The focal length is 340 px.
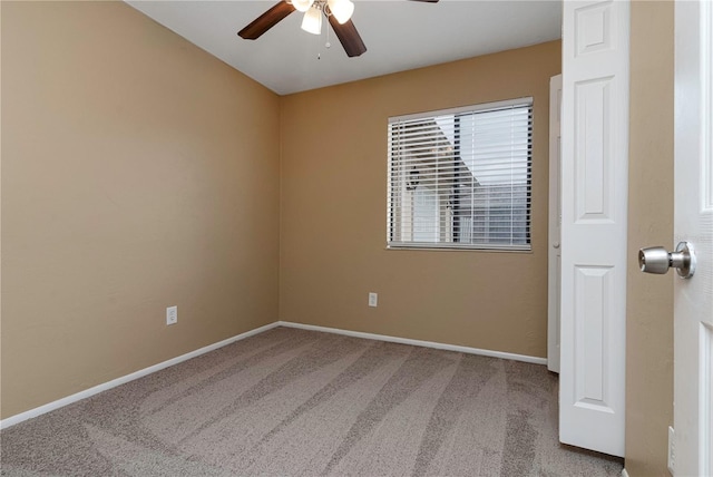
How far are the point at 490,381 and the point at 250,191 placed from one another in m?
2.64

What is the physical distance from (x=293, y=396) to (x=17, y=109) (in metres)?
2.15

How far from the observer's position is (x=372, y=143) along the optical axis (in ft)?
10.8

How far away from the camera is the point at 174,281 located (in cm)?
262

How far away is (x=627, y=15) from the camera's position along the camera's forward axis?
1399 millimetres

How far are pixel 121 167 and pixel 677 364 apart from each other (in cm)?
277

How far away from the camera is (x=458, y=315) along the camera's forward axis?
116 inches

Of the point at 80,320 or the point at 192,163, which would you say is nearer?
the point at 80,320

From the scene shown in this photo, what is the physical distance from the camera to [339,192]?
11.3ft

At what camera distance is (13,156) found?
175 centimetres

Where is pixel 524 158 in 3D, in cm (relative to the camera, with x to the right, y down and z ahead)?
(136, -65, 277)

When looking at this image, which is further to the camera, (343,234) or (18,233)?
(343,234)

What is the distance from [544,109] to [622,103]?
137cm

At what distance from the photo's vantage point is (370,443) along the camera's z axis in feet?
5.36

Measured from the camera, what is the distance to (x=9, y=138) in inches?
68.0

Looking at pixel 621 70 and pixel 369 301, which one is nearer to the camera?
pixel 621 70

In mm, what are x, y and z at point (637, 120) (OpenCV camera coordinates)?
(1070, -447, 1300)

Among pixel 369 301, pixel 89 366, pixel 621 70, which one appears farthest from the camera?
pixel 369 301

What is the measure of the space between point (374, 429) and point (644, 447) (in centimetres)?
109

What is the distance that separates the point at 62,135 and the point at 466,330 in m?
3.11

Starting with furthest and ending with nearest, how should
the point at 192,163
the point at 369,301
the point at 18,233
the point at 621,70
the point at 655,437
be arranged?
the point at 369,301
the point at 192,163
the point at 18,233
the point at 621,70
the point at 655,437

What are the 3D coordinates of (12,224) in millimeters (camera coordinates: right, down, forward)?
(-1762, -71, 1752)

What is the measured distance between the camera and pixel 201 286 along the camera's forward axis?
2850 millimetres
